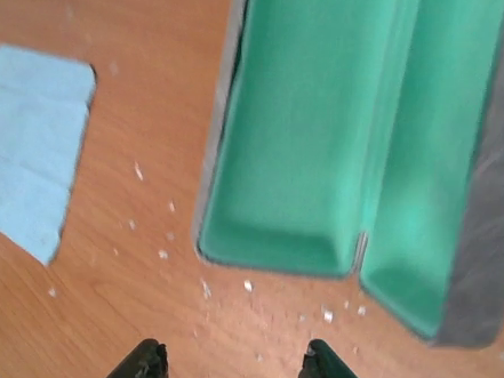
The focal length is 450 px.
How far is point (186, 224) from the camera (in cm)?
24.1
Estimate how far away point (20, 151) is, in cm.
34.0
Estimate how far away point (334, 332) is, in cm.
19.1
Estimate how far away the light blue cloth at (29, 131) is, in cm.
34.3
